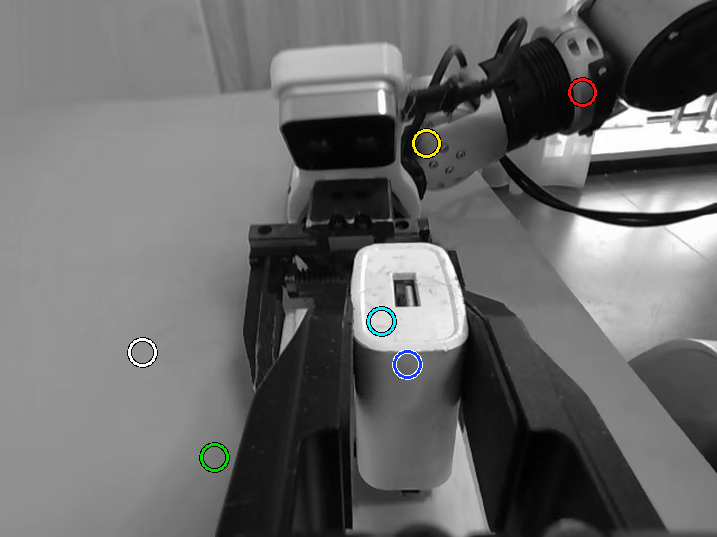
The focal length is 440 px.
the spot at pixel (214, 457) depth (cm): 17
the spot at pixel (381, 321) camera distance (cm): 9
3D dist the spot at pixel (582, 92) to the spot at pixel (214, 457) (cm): 27
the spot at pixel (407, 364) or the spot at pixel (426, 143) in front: spot at pixel (407, 364)
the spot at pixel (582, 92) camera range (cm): 26
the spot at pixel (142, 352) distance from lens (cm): 22
